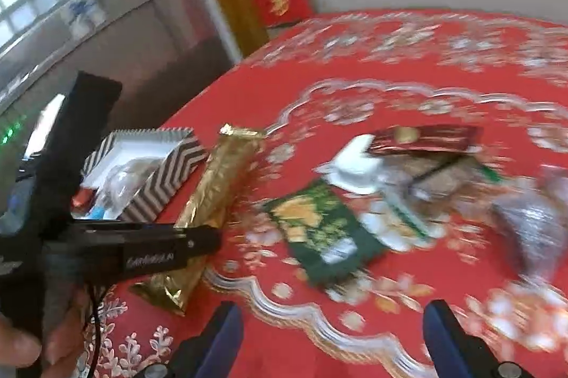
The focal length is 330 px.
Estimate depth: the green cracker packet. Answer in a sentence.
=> The photo places the green cracker packet at a depth of 8.5 in.
